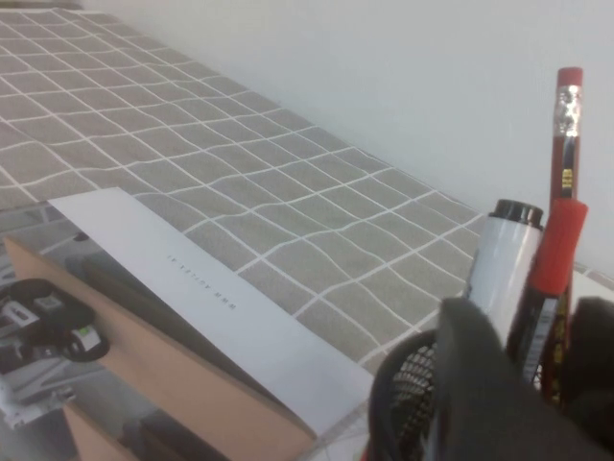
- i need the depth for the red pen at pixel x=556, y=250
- Roughly 0.154 m.
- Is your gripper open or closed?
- Your gripper looks open, with a gap between its blurry dark fingers.
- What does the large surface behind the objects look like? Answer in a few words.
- Grey fabric with white grid lines
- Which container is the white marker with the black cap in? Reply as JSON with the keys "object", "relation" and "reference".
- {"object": "white marker with black cap", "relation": "in", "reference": "black mesh holder"}
